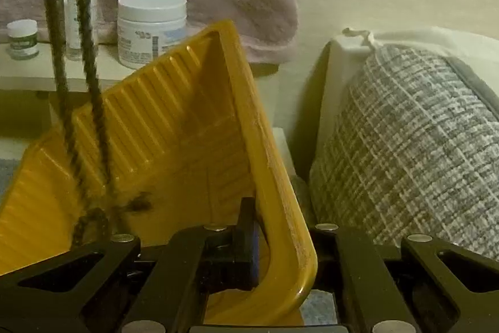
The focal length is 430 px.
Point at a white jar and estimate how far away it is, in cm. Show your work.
Position in the image: (151, 30)
Endpoints: (117, 32), (188, 28)
Span in the image = sqrt((188 - 117)**2 + (32 - 28)**2) = 71 px
Real span ~ 6.3 cm
Depth = focal length * real span / span in the image = 430 * 6.3 / 71 = 38.2 cm
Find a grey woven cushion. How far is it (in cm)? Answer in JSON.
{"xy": [441, 156], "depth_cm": 25.1}
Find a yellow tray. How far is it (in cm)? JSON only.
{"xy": [178, 122], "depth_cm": 33.6}
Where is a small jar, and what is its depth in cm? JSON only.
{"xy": [22, 39], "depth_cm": 35.3}
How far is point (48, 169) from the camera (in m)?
0.312
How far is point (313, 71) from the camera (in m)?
0.500
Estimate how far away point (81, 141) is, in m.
0.333
